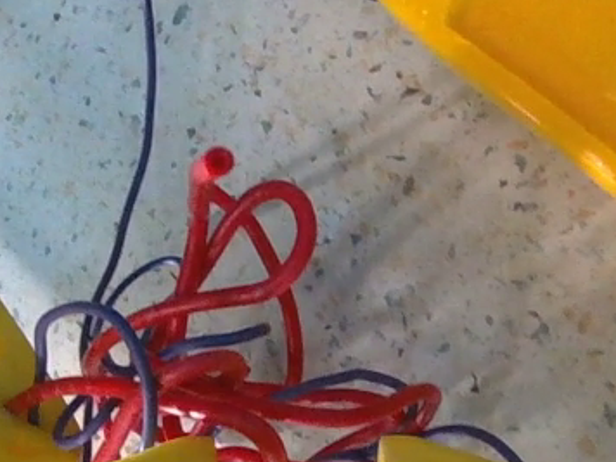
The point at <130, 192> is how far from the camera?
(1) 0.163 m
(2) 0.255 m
1

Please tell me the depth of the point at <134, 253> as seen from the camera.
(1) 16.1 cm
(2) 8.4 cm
1

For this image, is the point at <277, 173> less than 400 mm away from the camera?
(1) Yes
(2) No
1

